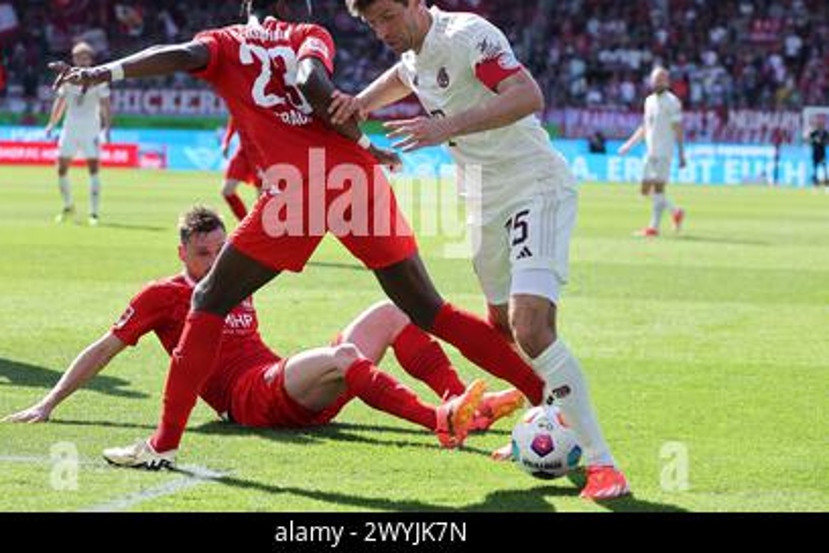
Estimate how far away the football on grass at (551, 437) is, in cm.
668.8
